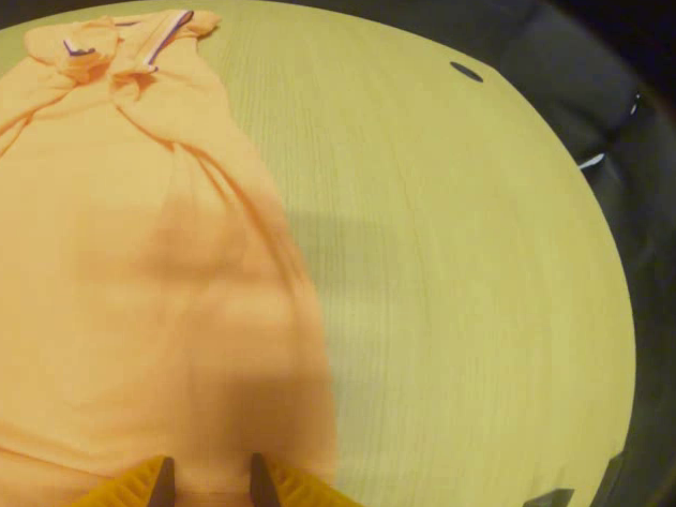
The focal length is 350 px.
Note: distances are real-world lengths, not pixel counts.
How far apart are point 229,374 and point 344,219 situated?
0.371 feet

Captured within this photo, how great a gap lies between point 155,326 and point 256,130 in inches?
6.26

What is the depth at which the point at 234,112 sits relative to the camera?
0.218 meters

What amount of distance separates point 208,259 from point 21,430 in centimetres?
12.5

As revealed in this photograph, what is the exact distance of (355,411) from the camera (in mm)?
144

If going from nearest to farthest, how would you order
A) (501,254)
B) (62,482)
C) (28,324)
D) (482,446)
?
(62,482) < (28,324) < (482,446) < (501,254)

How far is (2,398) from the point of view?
0.260 ft

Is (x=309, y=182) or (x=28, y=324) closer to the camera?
(x=28, y=324)

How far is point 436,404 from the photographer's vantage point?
0.525 feet

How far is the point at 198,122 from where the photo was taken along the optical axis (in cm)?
18.5

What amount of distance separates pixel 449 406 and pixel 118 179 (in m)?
0.223

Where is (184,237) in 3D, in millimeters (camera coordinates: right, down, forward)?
(-70, -10, 149)

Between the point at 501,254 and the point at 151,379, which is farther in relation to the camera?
the point at 501,254

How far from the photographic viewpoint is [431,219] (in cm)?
21.9

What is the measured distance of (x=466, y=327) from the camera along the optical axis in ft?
0.618

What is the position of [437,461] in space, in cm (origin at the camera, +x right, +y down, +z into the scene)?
(6.4, 11.4, 14.6)

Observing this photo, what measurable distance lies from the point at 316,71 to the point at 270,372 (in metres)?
0.296

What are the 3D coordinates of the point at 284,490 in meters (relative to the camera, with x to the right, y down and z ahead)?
(-0.011, 0.095, 0.096)

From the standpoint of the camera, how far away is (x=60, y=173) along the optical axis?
0.142m

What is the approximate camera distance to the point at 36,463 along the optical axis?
7.4cm

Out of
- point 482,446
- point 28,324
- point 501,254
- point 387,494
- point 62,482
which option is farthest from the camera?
point 501,254

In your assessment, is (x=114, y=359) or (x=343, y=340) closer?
(x=114, y=359)

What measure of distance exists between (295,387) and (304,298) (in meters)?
0.046
